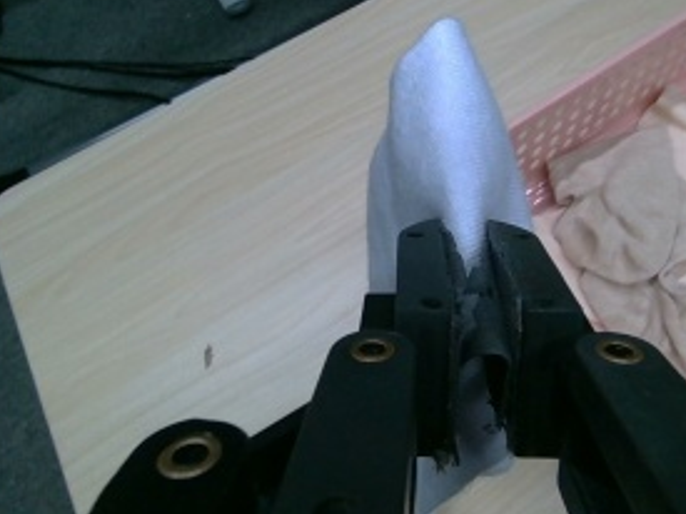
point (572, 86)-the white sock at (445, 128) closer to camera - The white sock at (445, 128).
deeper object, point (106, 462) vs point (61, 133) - Point (61, 133).
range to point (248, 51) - 137 cm.
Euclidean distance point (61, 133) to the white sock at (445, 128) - 146 cm.
